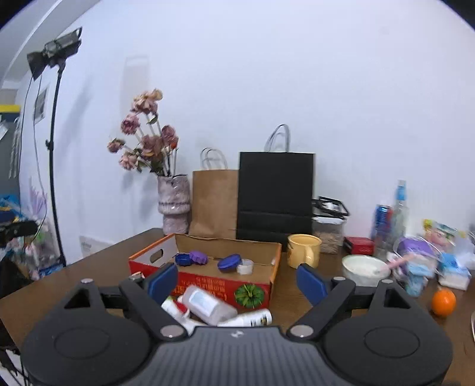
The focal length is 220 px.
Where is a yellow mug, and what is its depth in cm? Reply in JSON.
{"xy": [304, 247], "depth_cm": 56.7}
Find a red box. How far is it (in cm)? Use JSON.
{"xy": [356, 246], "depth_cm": 65.4}
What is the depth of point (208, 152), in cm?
85.9
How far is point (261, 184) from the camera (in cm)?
71.3
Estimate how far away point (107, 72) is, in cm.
94.3
